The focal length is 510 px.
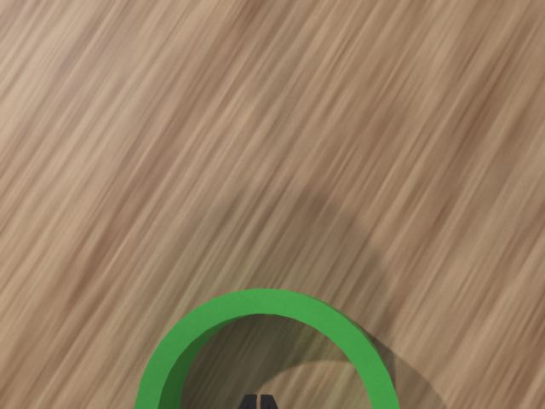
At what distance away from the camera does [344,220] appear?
20.5cm

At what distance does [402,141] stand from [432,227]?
0.121 ft

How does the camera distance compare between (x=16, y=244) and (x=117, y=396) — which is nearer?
(x=117, y=396)

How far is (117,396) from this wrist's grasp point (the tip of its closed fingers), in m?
0.086

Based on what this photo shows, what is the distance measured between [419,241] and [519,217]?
0.039 metres

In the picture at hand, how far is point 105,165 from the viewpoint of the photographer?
0.227 metres

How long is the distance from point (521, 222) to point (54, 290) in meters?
0.194

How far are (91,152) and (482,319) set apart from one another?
7.01 inches

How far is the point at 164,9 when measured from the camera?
0.776 ft

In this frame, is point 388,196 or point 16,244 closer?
point 388,196

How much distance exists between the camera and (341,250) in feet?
0.665

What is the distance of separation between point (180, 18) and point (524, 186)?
16.5 centimetres

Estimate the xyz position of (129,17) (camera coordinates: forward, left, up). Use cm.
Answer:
(23.9, 6.7, 8.8)

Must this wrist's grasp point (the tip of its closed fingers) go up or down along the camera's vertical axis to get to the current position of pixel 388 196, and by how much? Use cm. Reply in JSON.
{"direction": "up", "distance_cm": 6.2}

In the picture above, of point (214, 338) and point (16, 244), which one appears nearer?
point (214, 338)

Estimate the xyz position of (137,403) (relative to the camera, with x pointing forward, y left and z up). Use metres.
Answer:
(0.181, 0.048, -0.071)

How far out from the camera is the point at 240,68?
8.84 inches

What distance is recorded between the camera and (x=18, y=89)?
242 mm

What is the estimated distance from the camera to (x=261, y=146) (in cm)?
21.6

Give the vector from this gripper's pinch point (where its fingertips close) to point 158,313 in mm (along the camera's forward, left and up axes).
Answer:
(62, 43, 14)

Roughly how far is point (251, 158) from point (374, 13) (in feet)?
0.269

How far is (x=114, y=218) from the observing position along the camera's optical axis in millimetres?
222

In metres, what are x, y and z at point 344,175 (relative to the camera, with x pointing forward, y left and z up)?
(0.208, -0.030, 0.012)

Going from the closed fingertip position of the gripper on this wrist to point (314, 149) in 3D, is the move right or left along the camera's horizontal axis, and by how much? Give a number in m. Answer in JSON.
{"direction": "right", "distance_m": 0.022}

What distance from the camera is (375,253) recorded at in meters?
0.200
